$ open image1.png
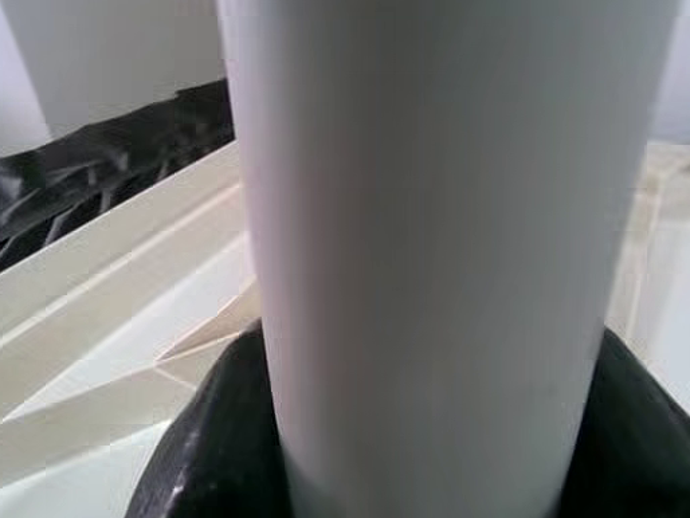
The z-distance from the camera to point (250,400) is 6.3 centimetres.
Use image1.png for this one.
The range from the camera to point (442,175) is 4.9 centimetres.
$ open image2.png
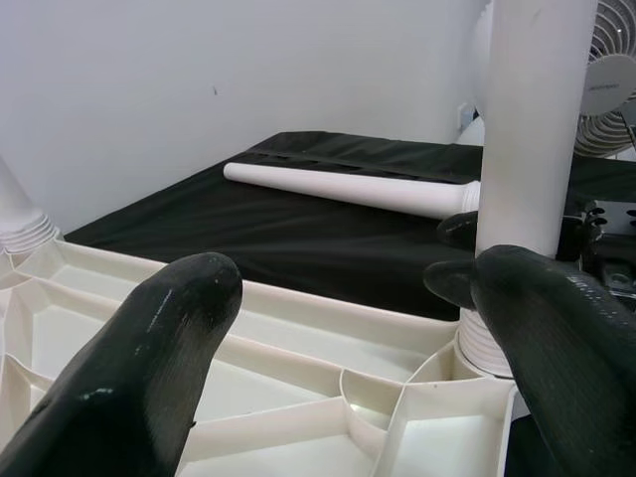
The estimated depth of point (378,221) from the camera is 44.3 centimetres.
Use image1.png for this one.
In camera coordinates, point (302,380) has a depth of 5.6 centimetres.
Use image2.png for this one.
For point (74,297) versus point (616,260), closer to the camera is point (616,260).
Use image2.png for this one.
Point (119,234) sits 48.4 centimetres from the camera.
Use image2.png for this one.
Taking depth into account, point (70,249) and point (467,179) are 44.7 centimetres apart.
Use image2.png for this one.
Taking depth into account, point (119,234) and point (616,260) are 48.0 centimetres apart.
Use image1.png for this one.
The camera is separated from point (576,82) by 4.7 centimetres.
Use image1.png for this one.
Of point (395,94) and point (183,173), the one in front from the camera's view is point (395,94).
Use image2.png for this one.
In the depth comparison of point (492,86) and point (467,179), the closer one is point (492,86).
